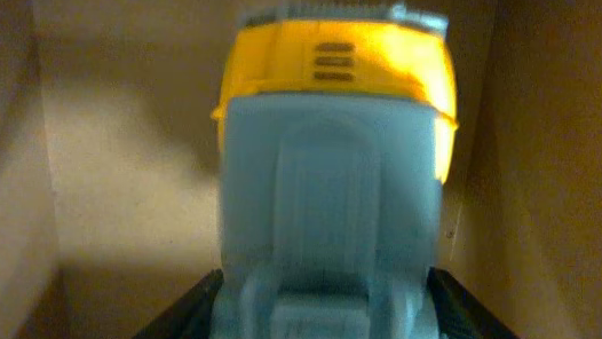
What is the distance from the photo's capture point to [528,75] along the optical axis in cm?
11.8

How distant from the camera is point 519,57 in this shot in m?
0.124

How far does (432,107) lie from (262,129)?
0.120ft

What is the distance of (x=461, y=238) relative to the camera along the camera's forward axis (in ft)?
0.539

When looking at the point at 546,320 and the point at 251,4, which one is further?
the point at 251,4

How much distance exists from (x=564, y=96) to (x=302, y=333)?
9.4 cm

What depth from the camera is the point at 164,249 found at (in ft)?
0.578

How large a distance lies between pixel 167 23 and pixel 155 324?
4.74 inches

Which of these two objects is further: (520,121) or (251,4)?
(251,4)

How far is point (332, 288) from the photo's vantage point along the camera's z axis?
7.9cm

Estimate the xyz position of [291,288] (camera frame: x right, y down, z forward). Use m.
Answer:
(-0.002, 0.025, 0.080)

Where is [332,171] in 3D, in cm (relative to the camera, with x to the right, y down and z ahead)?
(0.7, 0.0, 7.7)

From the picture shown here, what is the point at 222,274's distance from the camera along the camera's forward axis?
0.297 feet

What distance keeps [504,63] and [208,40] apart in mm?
114

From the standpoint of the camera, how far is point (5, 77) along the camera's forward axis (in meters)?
0.139

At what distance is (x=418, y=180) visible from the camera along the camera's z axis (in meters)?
0.078

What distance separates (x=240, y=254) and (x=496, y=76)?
11.8 cm

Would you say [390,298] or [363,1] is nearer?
[390,298]

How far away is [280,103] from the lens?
0.078 m

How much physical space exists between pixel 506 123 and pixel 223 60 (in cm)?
11.1

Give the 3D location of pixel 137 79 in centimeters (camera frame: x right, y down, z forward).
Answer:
(-6.8, -3.7, 15.5)

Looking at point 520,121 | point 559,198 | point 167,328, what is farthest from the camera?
point 520,121

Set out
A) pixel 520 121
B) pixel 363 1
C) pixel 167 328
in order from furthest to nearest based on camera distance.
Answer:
pixel 363 1, pixel 520 121, pixel 167 328
